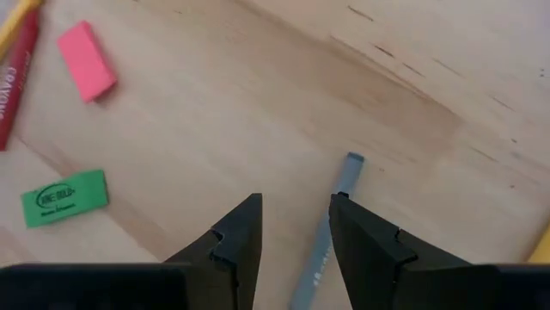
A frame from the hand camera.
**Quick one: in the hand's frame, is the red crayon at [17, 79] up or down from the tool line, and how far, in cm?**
up: 4.1

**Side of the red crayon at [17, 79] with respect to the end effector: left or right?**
left

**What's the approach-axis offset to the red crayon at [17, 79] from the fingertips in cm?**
7.9

